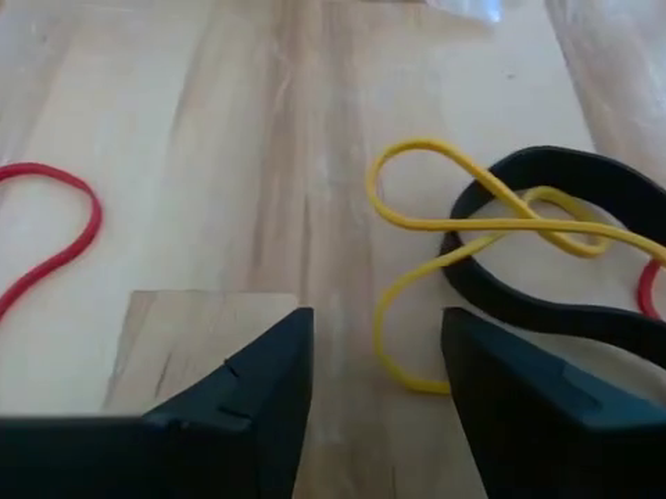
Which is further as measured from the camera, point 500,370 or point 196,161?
point 196,161

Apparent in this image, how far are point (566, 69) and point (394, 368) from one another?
12.3cm

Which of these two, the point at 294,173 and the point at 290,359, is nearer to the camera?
the point at 290,359

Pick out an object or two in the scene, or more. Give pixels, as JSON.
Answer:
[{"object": "red band", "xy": [7, 270]}, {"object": "yellow band", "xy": [504, 228]}, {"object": "wide black band", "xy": [588, 300]}]

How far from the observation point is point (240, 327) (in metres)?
0.111

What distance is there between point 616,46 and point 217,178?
150 mm

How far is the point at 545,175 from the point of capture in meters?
0.124

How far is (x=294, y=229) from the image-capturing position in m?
0.125

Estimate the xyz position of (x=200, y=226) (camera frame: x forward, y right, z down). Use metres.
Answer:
(0.125, -0.037, -0.006)

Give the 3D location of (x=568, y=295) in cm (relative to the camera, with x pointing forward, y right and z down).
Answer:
(11.2, 6.0, 1.2)

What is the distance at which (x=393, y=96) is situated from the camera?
0.489 feet

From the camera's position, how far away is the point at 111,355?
0.108m

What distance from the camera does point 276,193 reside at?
131mm

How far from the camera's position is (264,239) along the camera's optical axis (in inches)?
4.85

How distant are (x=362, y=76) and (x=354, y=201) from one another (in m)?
0.052

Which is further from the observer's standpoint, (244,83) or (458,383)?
(244,83)

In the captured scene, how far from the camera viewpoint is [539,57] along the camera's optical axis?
0.158 m

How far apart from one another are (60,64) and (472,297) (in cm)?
15.7
